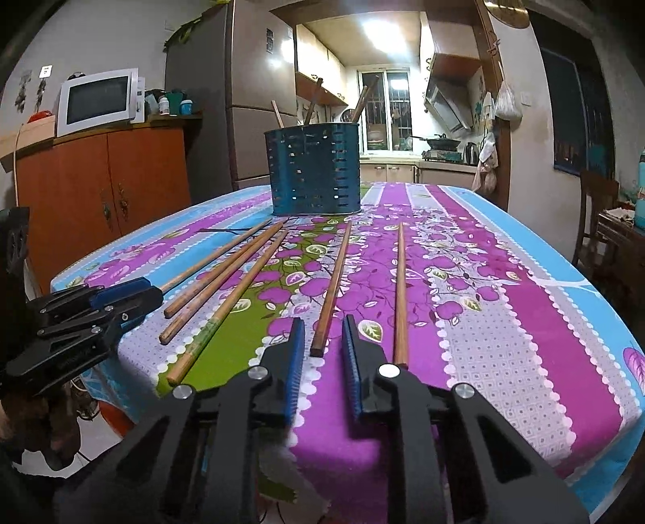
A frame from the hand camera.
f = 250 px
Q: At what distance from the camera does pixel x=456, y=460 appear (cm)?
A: 5
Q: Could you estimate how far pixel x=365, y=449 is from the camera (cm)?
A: 7
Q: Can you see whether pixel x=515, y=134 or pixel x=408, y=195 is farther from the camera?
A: pixel x=515, y=134
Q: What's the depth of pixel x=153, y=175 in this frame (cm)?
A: 82
